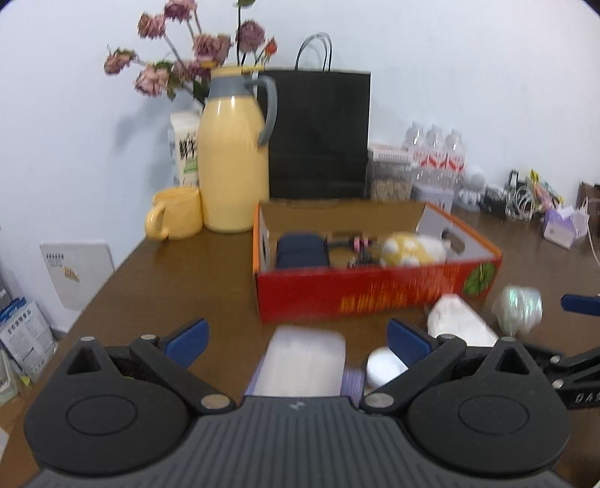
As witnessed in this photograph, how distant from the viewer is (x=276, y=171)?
0.625 meters

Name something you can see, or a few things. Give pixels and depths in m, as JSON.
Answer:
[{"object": "frosted plastic case", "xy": [306, 360], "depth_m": 0.210}]

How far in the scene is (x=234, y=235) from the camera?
514 millimetres

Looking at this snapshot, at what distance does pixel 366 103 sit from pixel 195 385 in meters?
0.623

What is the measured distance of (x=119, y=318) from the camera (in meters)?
0.295

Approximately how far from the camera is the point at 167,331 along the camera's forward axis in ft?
0.937

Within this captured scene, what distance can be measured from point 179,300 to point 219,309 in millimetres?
60

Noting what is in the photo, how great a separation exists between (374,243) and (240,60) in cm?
45.7

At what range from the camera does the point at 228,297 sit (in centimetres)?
34.7

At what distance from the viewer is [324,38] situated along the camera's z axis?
0.564 meters

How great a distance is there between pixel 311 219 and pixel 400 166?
0.265 m

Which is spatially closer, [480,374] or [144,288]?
[480,374]

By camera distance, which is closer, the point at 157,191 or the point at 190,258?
the point at 190,258

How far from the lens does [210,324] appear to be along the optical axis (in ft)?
0.989

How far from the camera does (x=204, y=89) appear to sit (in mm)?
519

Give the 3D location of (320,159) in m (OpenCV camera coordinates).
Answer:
(0.052, -0.206, 0.611)

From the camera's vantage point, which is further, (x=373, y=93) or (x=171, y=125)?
(x=373, y=93)

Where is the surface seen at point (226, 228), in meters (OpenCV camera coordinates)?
(-0.135, -0.043, 0.519)
